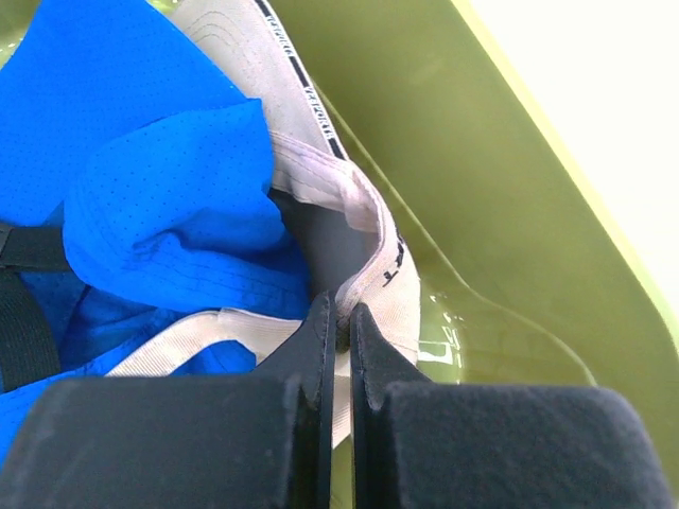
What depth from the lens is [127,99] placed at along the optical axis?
0.188 meters

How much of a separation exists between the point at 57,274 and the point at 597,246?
0.243m

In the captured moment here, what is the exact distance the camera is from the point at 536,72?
31.9 centimetres

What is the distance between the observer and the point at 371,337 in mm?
105

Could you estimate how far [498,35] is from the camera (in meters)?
0.298

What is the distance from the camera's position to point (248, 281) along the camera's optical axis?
0.540 ft

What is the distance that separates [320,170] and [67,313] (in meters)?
0.144

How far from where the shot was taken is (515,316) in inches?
9.54

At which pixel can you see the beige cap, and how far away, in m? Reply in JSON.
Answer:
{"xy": [367, 213], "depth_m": 0.146}

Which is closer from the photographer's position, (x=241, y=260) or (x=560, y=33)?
(x=241, y=260)

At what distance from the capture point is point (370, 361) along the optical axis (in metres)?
0.089

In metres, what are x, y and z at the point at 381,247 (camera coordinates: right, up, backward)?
(0.011, 0.003, -0.134)

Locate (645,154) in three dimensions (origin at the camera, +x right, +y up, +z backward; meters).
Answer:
(0.264, 0.092, -0.361)

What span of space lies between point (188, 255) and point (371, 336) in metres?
0.083

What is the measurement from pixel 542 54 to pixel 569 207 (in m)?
0.195

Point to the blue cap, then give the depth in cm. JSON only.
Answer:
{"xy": [138, 180], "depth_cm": 13.2}

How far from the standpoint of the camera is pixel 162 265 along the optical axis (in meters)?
0.148

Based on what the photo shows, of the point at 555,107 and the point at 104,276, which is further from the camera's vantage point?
the point at 555,107
